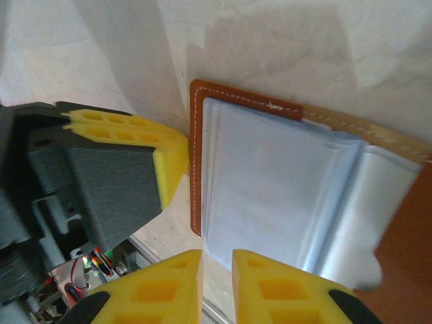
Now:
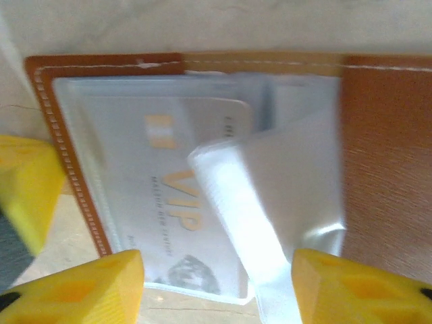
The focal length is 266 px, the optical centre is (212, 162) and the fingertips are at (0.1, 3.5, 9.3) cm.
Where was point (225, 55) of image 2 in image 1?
[336, 116]
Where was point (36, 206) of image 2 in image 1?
[171, 176]
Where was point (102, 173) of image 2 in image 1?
[216, 169]
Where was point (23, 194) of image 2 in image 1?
[167, 166]
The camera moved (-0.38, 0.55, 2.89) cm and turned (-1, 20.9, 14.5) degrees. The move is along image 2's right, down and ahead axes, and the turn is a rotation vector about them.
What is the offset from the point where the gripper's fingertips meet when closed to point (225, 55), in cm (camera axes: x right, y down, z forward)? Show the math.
In image 1: (336, 116)
Lens distortion: small
Corrected for the turn = (336, 116) rotated by (1, -20.9, -14.5) degrees = (218, 100)
Disparity in y = 100 − 55 = 45 px
Pixels from centre = 100 − 162 = -62 px
Depth = (focal length × move down − pixels from centre × move ahead) / disparity = (266 × 0.55 − (-62) × 2.89) / 45 = (146.3 − (-179.18)) / 45 = 325.48 / 45 = 7.2 cm
Right of the camera = (x − centre x) × depth / focal length = (225 − 212) × 7.2 / 266 = 0.4 cm
Down from the camera = (y − centre y) × depth / focal length = (55 − 162) × 7.2 / 266 = -2.9 cm
From the fingertips = (right, down, depth) − fingertips = (0.4, -2.9, 7.2) − (0.1, 3.5, 9.3) = (0.3, -6.4, -2.1) cm
Would the fingertips close on that exact spot? no
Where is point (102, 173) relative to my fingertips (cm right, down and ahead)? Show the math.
In image 1: (216, 169)
Lens distortion: small
Corrected for the turn = (216, 169) rotated by (1, -20.9, -14.5) degrees = (117, 176)
Disparity in x = 117 − 102 = 15 px
Pixels from centre = 117 − 212 = -95 px
Depth = (focal length × move right − pixels from centre × move ahead) / disparity = (266 × (-0.38) − (-95) × 2.89) / 15 = (-101.08 − (-274.55)) / 15 = 173.47 / 15 = 11.6 cm
Right of the camera = (x − centre x) × depth / focal length = (102 − 212) × 11.6 / 266 = -4.8 cm
Down from the camera = (y − centre y) × depth / focal length = (173 − 162) × 11.6 / 266 = 0.5 cm
From the fingertips = (right, down, depth) − fingertips = (-4.8, 0.5, 11.6) − (0.1, 3.5, 9.3) = (-4.9, -3.0, 2.3) cm
Would the fingertips close on that exact spot? no
